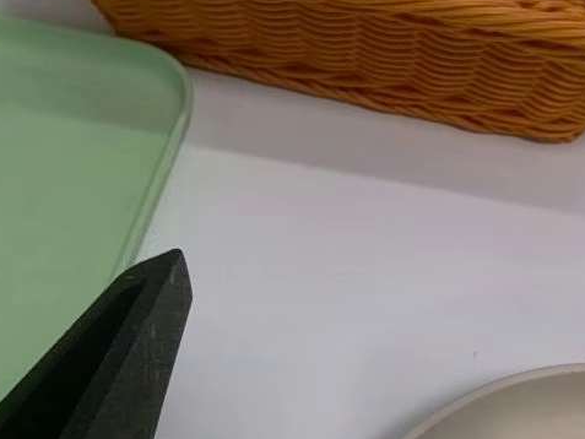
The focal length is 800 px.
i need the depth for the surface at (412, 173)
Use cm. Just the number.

35.9

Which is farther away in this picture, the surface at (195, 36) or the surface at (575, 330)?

surface at (195, 36)

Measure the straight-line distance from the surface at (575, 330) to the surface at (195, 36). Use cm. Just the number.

21.0

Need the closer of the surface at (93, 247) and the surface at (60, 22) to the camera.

surface at (93, 247)

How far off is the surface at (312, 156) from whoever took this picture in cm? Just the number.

36.4

